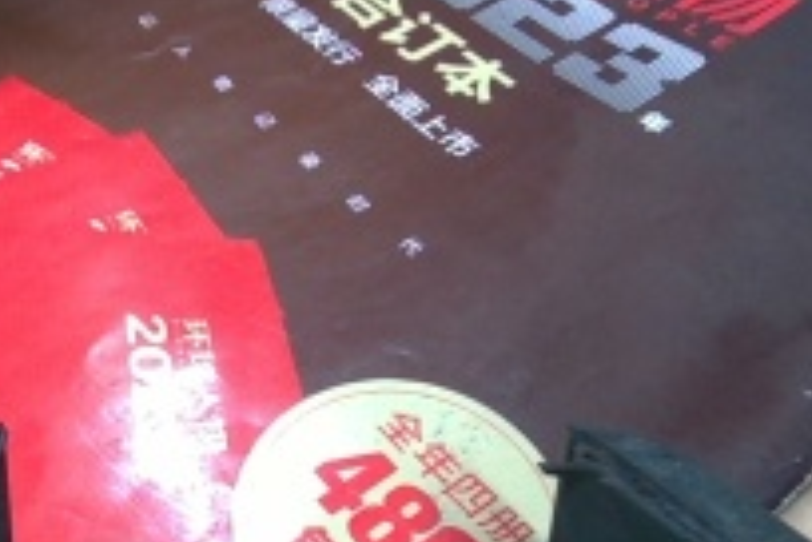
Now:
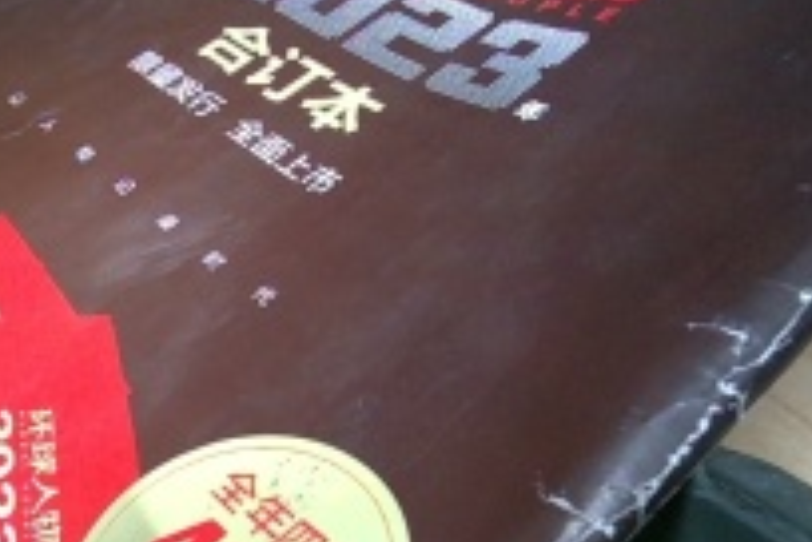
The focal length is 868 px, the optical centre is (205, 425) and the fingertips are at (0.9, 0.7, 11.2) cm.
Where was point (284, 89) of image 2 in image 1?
[418, 51]
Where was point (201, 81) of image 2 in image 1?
[335, 31]
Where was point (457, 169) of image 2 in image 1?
[589, 160]
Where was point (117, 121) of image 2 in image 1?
[253, 57]
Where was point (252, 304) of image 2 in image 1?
[400, 253]
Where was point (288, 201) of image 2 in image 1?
[427, 158]
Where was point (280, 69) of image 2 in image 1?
[413, 31]
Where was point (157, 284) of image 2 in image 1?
[303, 218]
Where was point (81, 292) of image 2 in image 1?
[227, 216]
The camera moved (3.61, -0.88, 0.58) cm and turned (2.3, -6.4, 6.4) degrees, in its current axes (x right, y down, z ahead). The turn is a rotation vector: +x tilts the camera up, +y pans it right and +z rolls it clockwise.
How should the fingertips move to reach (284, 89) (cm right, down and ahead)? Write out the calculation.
In image 1: (418, 51)
Lens distortion: small
Without the rotation = (418, 51) rotated by (-2.3, 6.4, -6.4) degrees = (477, 54)
Parallax in x = 477 - 284 = 193 px
Pixels from centre = 477 - 205 = 272 px
Depth = (focal length · move right - pixels from centre · move ahead) / parallax = (868 · 3.61 - 272 · 0.58) / 193 = (3133.48 - 157.76) / 193 = 2975.72 / 193 = 15.4 cm
Right of the camera = (x - centre x) · depth / focal length = (284 - 205) · 15.4 / 868 = 1.4 cm
Down from the camera = (y - centre y) · depth / focal length = (89 - 425) · 15.4 / 868 = -6.0 cm
From the fingertips = (right, down, depth) - fingertips = (1.4, -6.0, 15.4) - (0.9, 0.7, 11.2) = (0.5, -6.7, 4.2) cm
Would the fingertips close on that exact spot? no
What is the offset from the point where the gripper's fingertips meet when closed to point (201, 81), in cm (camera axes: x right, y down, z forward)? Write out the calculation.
In image 1: (335, 31)
Lens distortion: small
Without the rotation = (335, 31) rotated by (-2.3, 6.4, -6.4) degrees = (389, 47)
Parallax in x = 389 - 201 = 188 px
Pixels from centre = 389 - 205 = 184 px
Depth = (focal length · move right - pixels from centre · move ahead) / parallax = (868 · 3.61 - 184 · 0.58) / 188 = (3133.48 - 106.72) / 188 = 3026.76 / 188 = 16.1 cm
Right of the camera = (x - centre x) · depth / focal length = (201 - 205) · 16.1 / 868 = -0.1 cm
Down from the camera = (y - centre y) · depth / focal length = (81 - 425) · 16.1 / 868 = -6.4 cm
From the fingertips = (right, down, depth) - fingertips = (-0.1, -6.4, 16.1) - (0.9, 0.7, 11.2) = (-1.0, -7.1, 4.9) cm
Would the fingertips close on that exact spot? no
